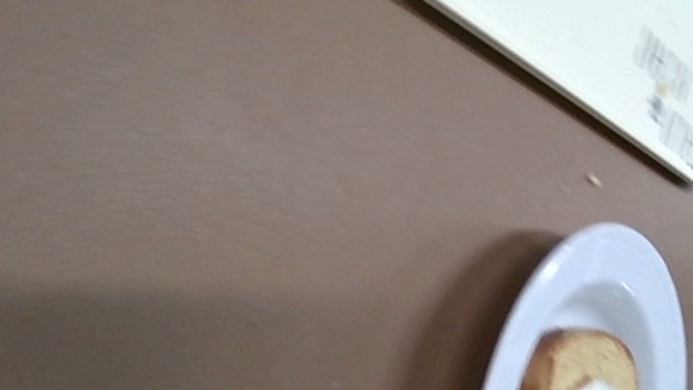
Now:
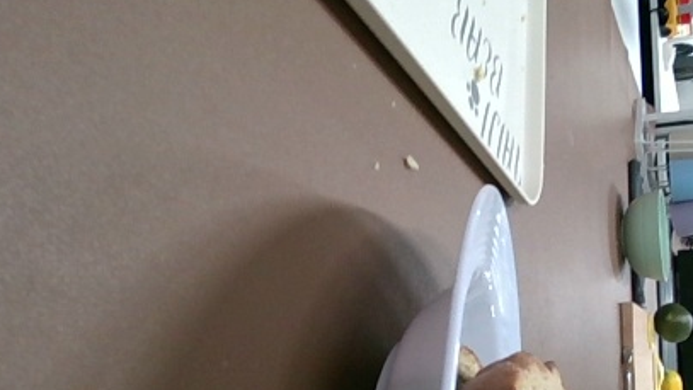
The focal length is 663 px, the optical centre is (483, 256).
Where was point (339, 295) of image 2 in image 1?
hidden
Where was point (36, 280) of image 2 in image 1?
[373, 299]
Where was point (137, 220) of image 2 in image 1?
[416, 261]
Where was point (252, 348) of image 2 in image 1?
[474, 325]
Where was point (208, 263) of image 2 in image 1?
[451, 278]
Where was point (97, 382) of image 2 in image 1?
[398, 347]
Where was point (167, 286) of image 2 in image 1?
[430, 295]
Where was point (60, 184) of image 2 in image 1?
[382, 250]
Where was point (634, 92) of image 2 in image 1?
out of view
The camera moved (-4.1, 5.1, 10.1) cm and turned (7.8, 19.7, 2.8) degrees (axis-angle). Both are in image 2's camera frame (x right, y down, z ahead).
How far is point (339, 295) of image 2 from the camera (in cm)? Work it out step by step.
Same point in image 1: hidden, so can't triangulate
Depth ~ 22.7 cm
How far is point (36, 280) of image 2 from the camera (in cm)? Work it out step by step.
Same point in image 1: (373, 299)
Lens distortion: small
With the camera's turn undone = (373, 299) rotated by (-7.8, -19.7, -2.8) degrees = (113, 416)
Shift in y = 416 - 280 = 136 px
Pixels from centre = 416 - 256 = 160 px
Depth = (focal length * move down - pixels from centre * move ahead) / shift = (663 * 5.1 - 160 * 10.1) / 136 = (3381.3 - 1616) / 136 = 1765.3 / 136 = 13.0 cm
